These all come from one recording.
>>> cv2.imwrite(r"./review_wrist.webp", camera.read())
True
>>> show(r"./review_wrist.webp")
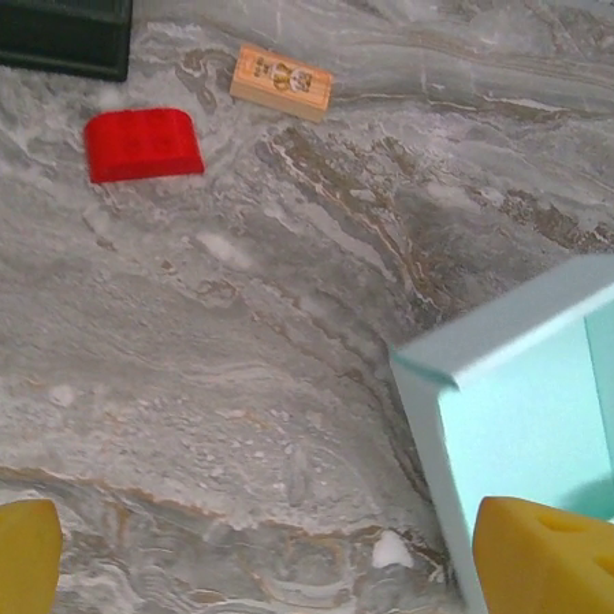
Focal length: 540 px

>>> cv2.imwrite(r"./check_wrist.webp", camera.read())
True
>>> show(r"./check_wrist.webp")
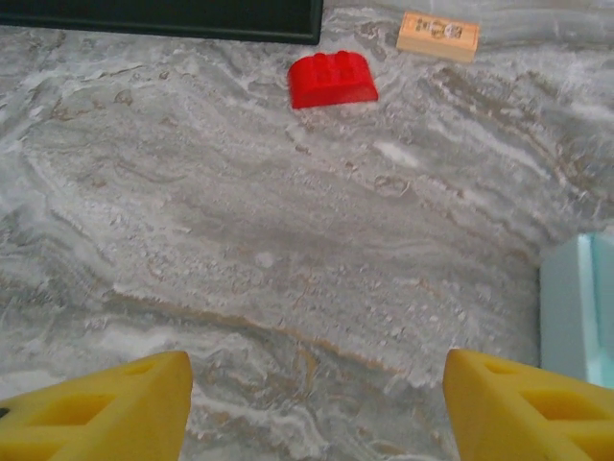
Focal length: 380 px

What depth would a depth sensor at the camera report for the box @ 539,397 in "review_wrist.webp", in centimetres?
Depth: 24.7cm.
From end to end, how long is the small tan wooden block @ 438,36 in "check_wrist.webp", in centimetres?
Estimated 6.1cm.
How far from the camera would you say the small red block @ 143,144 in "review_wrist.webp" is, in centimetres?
Estimated at 28.6cm.
